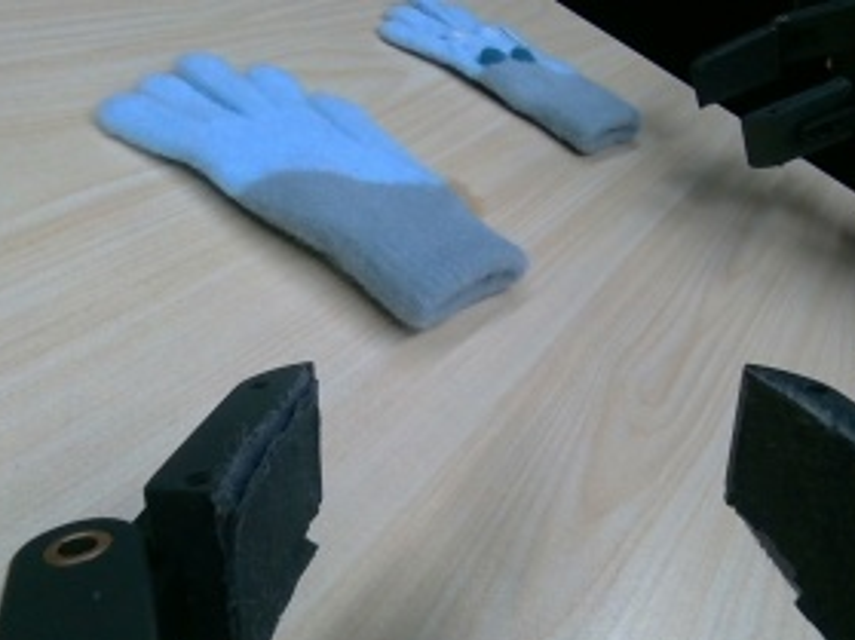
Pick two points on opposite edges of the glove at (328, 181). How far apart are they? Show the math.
Physical size ≈ 13.4 cm
Endpoints: (162, 74), (499, 291)
Size in pixels = √((499 - 162)² + (291 - 74)²) = 401 px
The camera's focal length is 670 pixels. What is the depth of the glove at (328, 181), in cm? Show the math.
Depth = focal length · physical size / size in pixels = 670 · 13.4 / 401 = 22.4 cm
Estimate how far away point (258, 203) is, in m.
0.189
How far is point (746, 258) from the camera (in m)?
0.302
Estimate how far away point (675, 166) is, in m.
0.340
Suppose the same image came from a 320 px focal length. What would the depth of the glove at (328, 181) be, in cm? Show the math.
Depth = focal length · physical size / size in pixels = 320 · 13.4 / 401 = 10.7 cm
